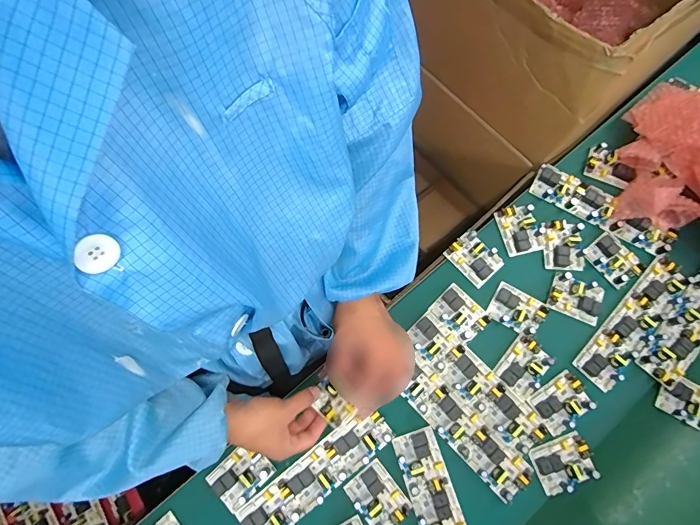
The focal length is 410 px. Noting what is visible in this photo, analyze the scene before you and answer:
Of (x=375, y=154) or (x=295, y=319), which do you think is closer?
(x=375, y=154)

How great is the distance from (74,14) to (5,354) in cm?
17.5

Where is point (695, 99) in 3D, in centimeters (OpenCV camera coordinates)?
(57.9, -27.3, 68.2)

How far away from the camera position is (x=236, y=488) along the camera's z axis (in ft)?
1.907

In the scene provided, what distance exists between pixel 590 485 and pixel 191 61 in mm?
745

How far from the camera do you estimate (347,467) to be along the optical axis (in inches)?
23.03

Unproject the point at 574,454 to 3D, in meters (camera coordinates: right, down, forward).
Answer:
(0.325, 0.278, 0.590)

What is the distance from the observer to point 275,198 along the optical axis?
0.966 feet

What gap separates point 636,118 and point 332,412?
0.710m

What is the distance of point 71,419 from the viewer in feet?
0.826

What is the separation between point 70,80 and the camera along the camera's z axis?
0.506 ft

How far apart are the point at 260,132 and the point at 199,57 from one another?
0.062 m

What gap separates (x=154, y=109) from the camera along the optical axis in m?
0.210

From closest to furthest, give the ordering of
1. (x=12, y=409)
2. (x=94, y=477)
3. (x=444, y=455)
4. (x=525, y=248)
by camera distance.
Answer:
(x=12, y=409), (x=94, y=477), (x=444, y=455), (x=525, y=248)

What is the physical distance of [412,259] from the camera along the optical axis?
0.491 m

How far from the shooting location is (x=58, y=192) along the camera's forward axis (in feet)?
0.526

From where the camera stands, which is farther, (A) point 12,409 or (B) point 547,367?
(B) point 547,367

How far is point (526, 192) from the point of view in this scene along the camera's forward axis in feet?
2.350

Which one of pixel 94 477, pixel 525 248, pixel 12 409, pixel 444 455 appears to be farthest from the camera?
pixel 525 248

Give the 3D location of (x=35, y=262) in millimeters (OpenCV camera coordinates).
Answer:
(-167, 0, 216)

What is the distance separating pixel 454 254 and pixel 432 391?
22.1 cm

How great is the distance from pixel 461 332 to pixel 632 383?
274 mm

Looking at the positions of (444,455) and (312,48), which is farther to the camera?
(444,455)
